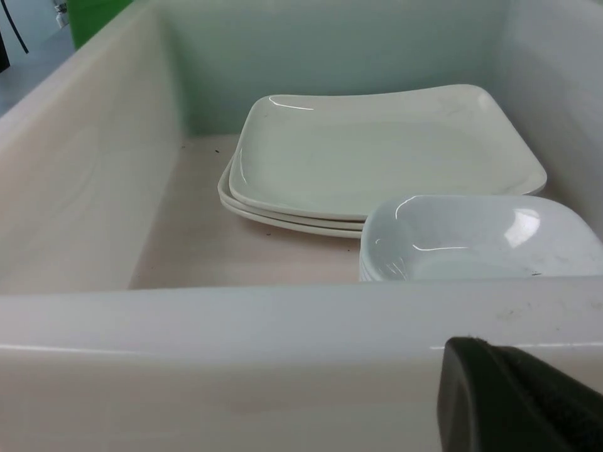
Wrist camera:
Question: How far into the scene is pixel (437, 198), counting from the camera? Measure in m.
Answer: 0.365

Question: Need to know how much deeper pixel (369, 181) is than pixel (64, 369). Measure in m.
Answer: 0.321

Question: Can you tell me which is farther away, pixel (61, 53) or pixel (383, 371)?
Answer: pixel (61, 53)

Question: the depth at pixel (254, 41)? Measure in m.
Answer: 0.591

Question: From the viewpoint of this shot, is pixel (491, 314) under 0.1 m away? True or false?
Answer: False

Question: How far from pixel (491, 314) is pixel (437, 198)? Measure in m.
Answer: 0.221

